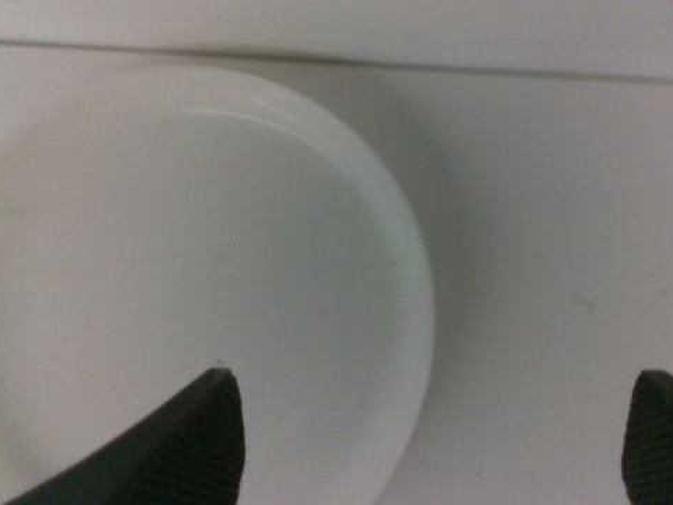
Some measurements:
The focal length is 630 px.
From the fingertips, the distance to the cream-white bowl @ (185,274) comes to 160 millimetres.
